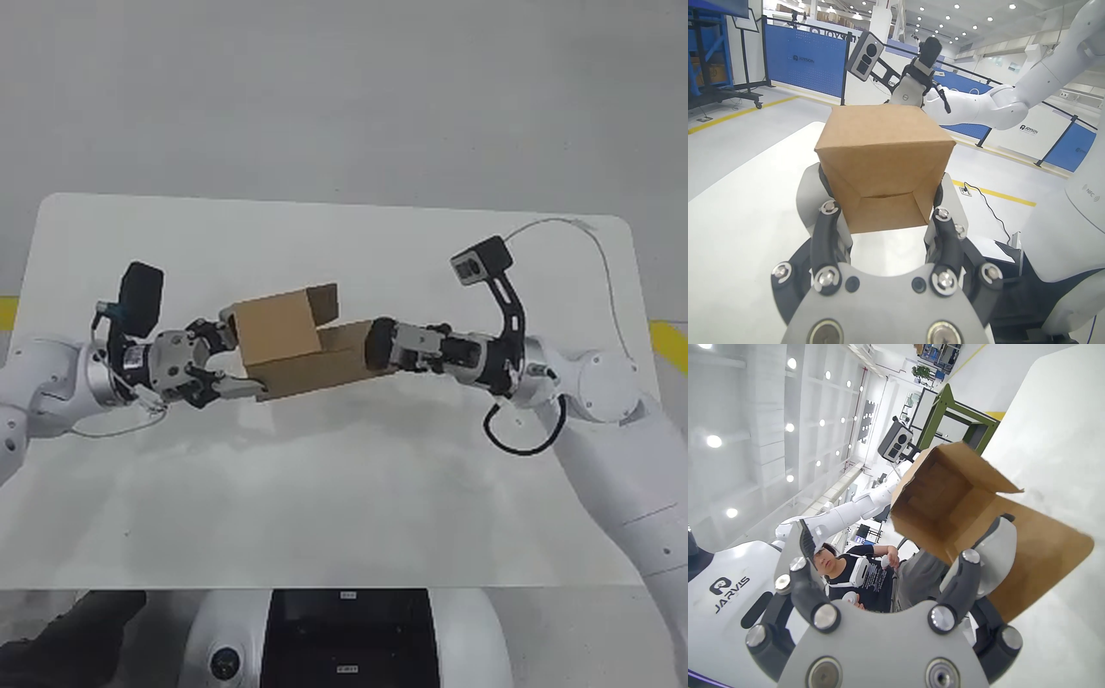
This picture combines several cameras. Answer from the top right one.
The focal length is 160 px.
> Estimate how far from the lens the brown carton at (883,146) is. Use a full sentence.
In camera coordinates, the brown carton at (883,146) has a depth of 8.8 cm.
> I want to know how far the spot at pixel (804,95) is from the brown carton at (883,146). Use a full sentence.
As the crow flies, the spot at pixel (804,95) to the brown carton at (883,146) is 367.3 cm.
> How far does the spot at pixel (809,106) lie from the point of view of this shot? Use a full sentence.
From the viewpoint of this photo, the spot at pixel (809,106) is 258.9 cm away.
